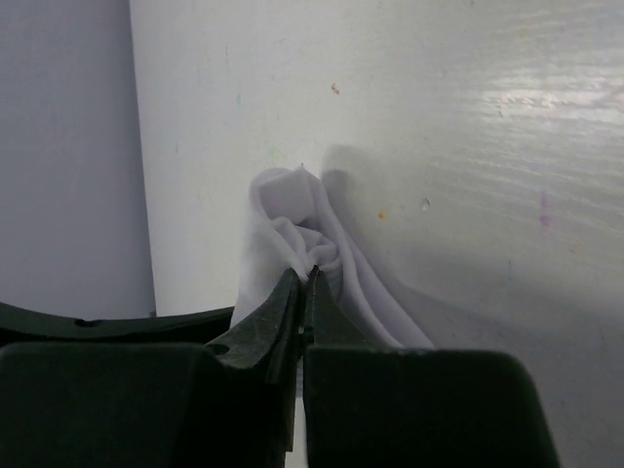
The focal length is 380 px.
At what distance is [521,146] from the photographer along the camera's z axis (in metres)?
0.094

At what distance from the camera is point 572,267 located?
87 mm

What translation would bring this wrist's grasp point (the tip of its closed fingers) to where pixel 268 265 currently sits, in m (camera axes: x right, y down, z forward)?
(-0.015, -0.005, 0.001)

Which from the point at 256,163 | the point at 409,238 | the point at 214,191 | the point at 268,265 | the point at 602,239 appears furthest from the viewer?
the point at 214,191

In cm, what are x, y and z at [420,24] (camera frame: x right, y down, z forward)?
(3.0, -6.3, 11.5)

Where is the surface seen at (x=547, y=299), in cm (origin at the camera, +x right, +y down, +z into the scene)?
(5.6, 1.7, 9.3)

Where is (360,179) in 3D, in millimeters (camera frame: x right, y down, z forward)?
(16, -20, 148)

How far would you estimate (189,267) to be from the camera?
1.320 feet

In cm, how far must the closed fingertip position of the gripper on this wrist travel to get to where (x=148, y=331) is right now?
6.9

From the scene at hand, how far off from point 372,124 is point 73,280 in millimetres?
635

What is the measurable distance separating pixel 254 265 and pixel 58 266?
0.579 meters

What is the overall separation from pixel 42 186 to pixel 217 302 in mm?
406

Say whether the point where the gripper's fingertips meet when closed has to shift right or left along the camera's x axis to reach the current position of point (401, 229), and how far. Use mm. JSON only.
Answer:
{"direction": "right", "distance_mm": 33}

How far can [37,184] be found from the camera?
54.8 centimetres

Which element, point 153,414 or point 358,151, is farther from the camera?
point 358,151

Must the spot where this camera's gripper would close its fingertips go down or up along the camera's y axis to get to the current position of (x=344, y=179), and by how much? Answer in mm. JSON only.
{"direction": "up", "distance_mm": 40}

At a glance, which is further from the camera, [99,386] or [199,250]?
[199,250]

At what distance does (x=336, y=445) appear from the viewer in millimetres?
29

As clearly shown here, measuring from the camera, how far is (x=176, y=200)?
41.4 centimetres

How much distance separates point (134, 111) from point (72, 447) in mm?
650

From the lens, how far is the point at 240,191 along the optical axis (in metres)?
0.253

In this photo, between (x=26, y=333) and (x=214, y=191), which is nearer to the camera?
(x=26, y=333)

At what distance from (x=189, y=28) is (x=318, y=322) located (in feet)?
0.978

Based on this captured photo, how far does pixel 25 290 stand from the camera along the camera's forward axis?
0.576 metres

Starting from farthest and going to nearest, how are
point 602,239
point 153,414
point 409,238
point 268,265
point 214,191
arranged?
1. point 214,191
2. point 268,265
3. point 409,238
4. point 602,239
5. point 153,414

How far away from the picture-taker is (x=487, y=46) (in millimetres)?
98

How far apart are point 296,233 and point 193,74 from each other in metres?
0.227
